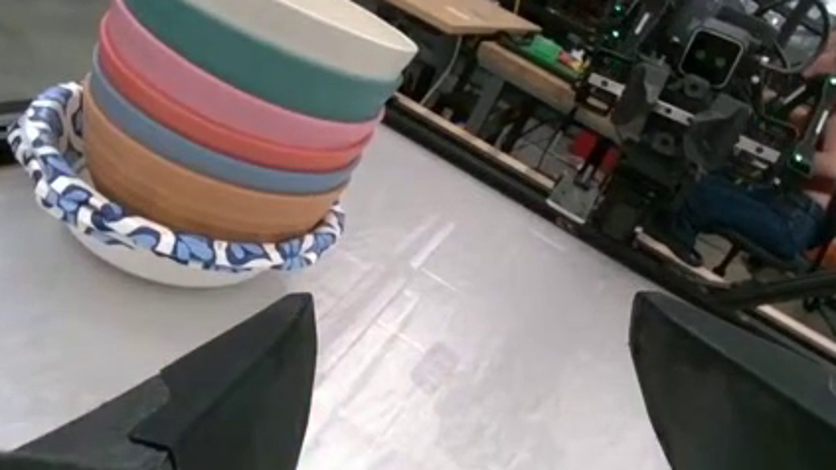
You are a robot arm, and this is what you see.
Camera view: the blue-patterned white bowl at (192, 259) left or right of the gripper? Left, no doubt.
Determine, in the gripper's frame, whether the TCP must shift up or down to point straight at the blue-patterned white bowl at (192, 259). It's down.
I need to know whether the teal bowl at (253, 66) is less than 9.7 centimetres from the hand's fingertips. No.
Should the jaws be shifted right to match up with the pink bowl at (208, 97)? No.
